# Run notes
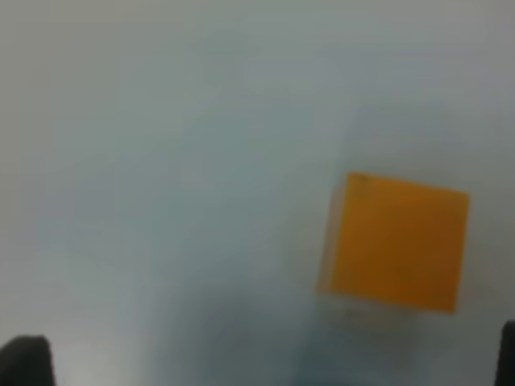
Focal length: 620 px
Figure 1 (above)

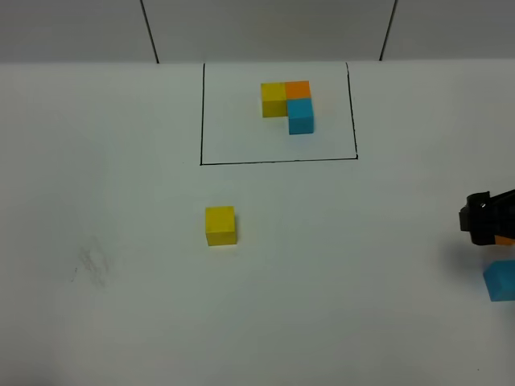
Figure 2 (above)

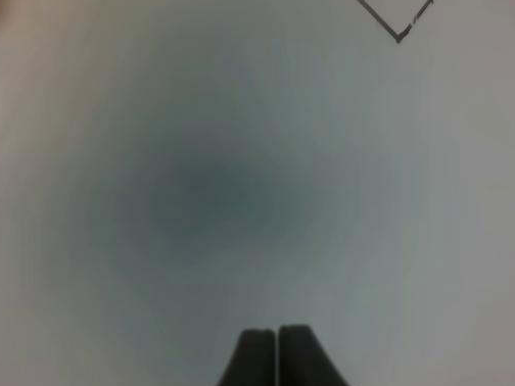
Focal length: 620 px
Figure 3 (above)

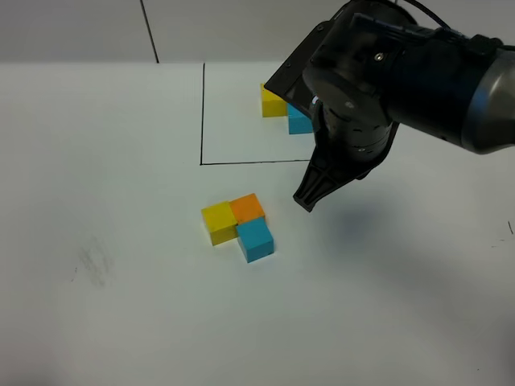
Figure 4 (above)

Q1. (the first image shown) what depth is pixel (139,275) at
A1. About 23.2 centimetres.

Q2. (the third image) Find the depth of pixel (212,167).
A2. Looks like 27.3 centimetres.

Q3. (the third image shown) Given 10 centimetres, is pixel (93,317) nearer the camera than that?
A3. No.

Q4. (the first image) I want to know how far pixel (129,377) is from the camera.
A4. The camera is 22.4 centimetres from pixel (129,377).

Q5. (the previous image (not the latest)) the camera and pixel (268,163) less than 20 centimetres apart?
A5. No.

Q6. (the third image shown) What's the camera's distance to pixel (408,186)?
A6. 31.2 centimetres from the camera.

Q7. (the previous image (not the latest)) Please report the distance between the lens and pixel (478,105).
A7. 31.8 centimetres or so.

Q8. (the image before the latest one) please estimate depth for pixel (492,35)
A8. About 31.3 centimetres.

